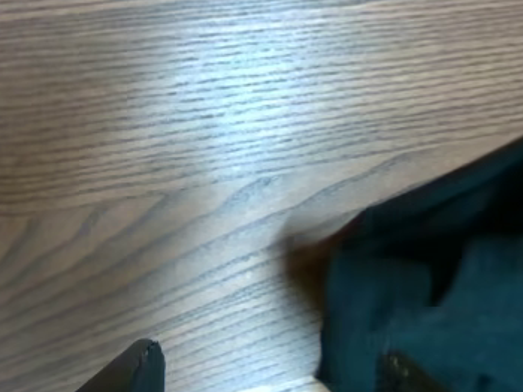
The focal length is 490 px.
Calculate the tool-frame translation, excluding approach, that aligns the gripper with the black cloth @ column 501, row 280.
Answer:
The alignment correction needed for the black cloth @ column 501, row 280 in gripper coordinates is 132 millimeters to the right and 94 millimeters down.
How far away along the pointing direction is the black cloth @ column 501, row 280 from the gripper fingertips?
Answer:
Around 157 millimeters forward.
